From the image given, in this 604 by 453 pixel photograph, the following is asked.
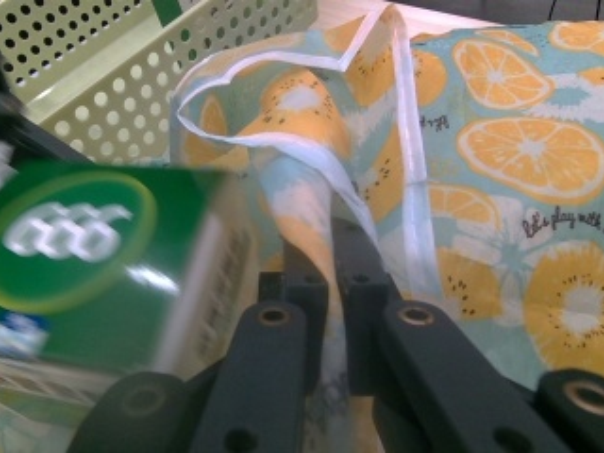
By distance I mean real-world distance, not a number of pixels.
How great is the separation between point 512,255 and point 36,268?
16.1cm

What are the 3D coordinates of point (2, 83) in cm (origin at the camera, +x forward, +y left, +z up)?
(15.9, 12.1, 5.8)

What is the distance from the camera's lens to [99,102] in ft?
0.82

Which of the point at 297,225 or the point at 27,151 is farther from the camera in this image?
the point at 27,151

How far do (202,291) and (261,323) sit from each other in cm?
4.6

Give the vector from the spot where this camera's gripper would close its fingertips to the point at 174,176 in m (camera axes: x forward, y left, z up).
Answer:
(0.002, 0.040, 0.021)

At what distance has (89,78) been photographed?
400 millimetres

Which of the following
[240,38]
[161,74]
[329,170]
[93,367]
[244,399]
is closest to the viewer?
[244,399]

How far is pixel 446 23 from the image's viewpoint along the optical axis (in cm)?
38.4

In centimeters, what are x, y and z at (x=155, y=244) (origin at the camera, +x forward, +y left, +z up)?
(11.5, 4.2, -0.5)

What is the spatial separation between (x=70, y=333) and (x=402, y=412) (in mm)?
82

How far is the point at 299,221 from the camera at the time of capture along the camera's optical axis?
10.0 centimetres

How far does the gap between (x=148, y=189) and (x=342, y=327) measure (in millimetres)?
77

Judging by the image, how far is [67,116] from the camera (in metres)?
0.24

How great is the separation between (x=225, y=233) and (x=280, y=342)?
4.9 centimetres

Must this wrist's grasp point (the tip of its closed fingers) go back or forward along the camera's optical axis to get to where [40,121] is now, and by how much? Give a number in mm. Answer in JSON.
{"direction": "forward", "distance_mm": 115}

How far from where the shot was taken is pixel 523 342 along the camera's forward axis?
15.8 cm

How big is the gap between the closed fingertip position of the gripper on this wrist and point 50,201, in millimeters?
86

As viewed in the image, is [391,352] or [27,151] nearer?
[391,352]

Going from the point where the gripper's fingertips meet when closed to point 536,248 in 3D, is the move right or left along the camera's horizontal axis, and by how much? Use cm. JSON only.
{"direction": "right", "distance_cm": 8.5}

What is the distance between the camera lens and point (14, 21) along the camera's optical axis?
357 millimetres

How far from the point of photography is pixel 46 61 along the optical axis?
0.40 m

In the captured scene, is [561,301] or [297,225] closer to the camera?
[297,225]

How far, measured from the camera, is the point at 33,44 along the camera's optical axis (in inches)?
14.74

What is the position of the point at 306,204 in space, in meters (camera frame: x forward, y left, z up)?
(0.106, -0.001, 0.006)

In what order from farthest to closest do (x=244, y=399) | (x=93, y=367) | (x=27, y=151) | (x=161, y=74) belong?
(x=161, y=74) > (x=27, y=151) > (x=93, y=367) > (x=244, y=399)

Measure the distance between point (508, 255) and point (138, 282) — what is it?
5.20 inches
